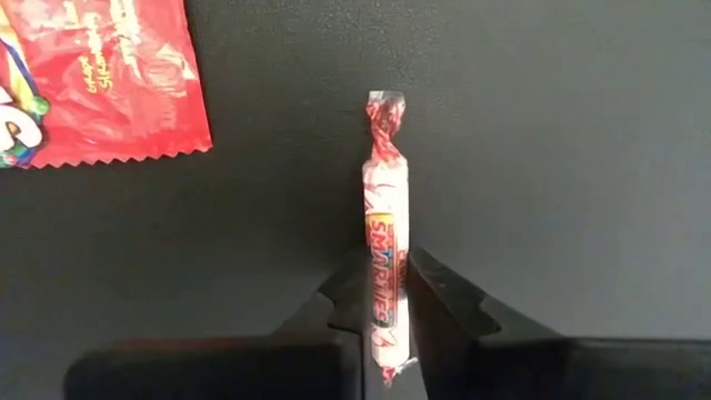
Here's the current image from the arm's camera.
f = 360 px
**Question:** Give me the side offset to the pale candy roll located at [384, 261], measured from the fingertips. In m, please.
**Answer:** 0.004 m to the left.

